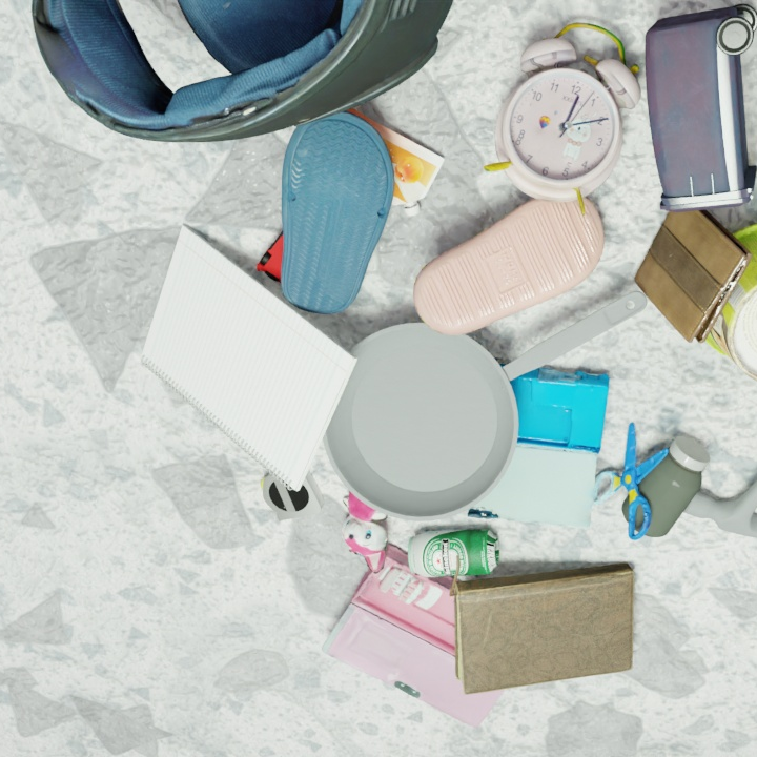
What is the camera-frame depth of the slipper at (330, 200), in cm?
92.7
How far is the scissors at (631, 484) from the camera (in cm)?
104.3
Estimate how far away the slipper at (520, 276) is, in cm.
93.5
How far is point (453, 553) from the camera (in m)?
1.097
